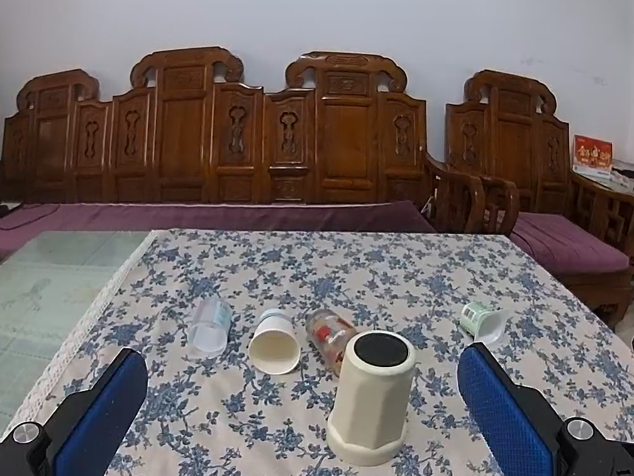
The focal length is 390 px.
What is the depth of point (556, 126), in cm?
156.3
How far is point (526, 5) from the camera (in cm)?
141.0
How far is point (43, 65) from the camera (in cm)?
150.0
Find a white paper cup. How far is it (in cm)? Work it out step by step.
Position in the image: (274, 351)
Edges: (254, 333), (300, 351)
Size in pixels = √((300 - 254)² + (351 - 333)²) = 49 px
True size ≈ 6.7 cm
Distance = focal length × true size / size in pixels = 390 × 6.7 / 49 = 53.3 cm
